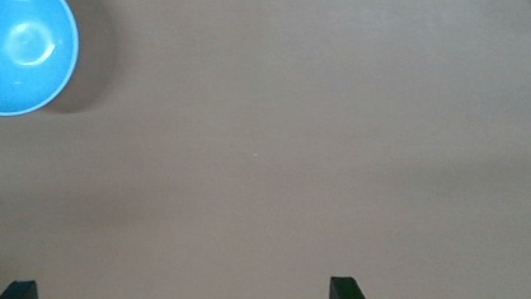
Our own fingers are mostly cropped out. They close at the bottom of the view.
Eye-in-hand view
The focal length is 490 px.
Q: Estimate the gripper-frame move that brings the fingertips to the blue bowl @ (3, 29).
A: Using the gripper's own axes, the move from the fingertips to the blue bowl @ (3, 29) is 20.3 cm left, 10.5 cm up and 33.4 cm forward.
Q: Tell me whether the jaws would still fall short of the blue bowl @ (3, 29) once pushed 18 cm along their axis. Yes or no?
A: Yes.
